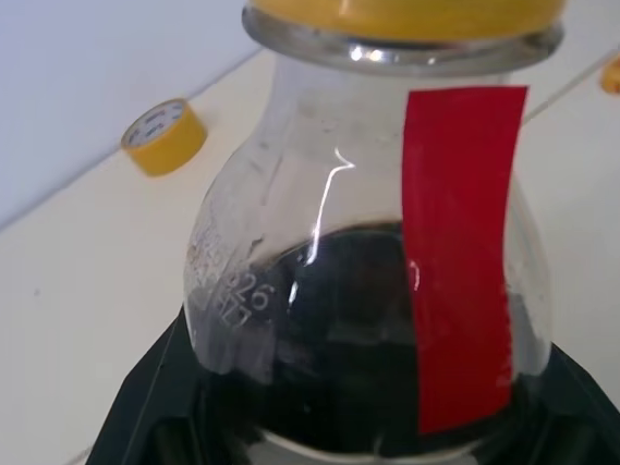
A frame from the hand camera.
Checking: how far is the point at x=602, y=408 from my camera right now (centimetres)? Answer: 6.6 cm
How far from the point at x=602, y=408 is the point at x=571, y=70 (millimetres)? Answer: 311 mm
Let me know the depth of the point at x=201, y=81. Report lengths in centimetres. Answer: 57.3 cm
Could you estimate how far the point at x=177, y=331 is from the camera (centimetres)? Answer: 7.5 cm
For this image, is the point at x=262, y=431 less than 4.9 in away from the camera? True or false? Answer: true
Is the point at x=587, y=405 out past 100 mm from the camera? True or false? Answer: false
